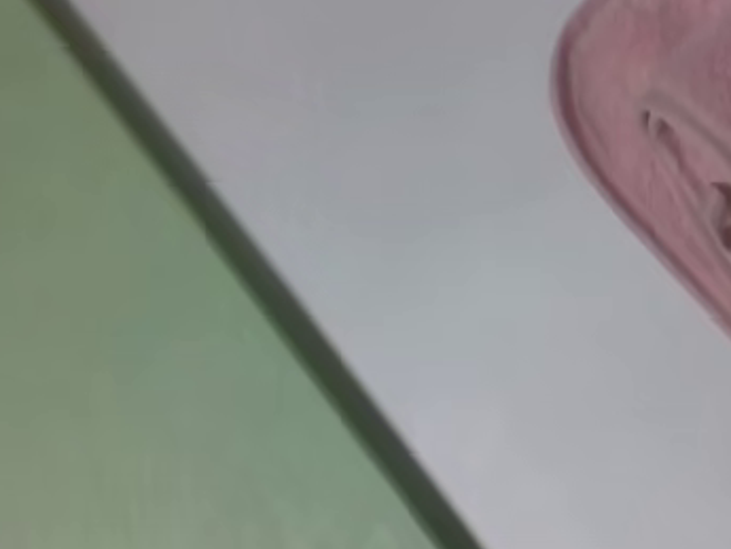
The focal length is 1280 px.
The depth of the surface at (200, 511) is 17 inches.
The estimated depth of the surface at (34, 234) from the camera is 19 inches.
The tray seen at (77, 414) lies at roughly 18 inches from the camera.
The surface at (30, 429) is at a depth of 19 inches.
